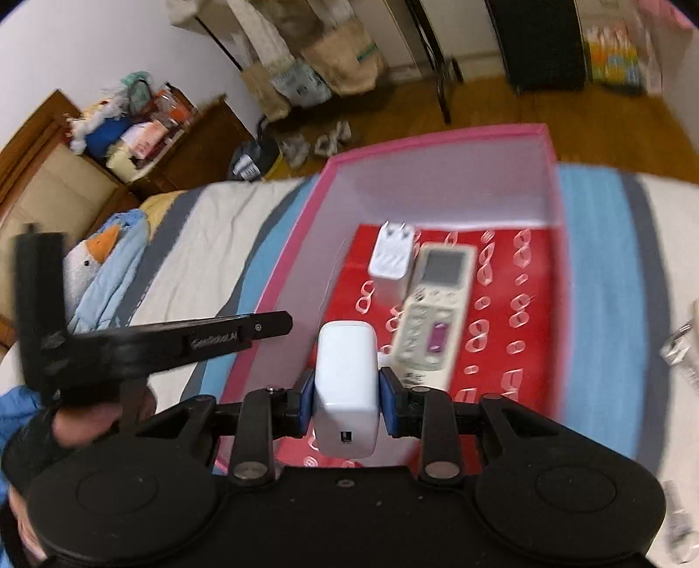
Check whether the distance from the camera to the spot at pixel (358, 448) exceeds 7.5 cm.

Yes

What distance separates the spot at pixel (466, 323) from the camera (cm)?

25.0 cm

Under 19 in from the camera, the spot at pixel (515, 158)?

Yes

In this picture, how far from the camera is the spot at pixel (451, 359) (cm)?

22.9 cm

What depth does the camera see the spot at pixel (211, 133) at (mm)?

964 mm

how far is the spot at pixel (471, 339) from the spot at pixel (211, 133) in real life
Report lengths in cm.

111.3 cm

